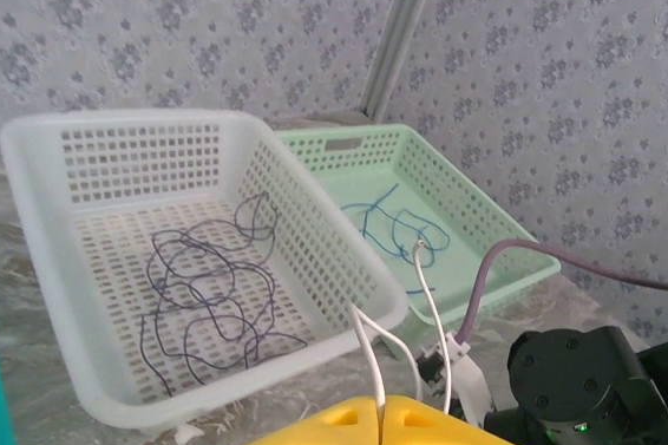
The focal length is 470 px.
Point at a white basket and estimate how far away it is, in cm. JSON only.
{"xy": [103, 178], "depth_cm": 49.8}
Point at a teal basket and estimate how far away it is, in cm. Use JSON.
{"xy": [358, 163], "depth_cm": 72.5}
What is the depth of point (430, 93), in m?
0.884
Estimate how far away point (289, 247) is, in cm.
52.3
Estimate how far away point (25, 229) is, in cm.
34.1
